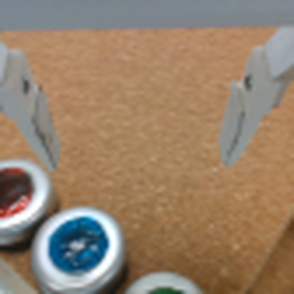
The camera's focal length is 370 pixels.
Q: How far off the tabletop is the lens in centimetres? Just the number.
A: 29.7
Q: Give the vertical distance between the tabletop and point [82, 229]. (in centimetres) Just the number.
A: 4.5
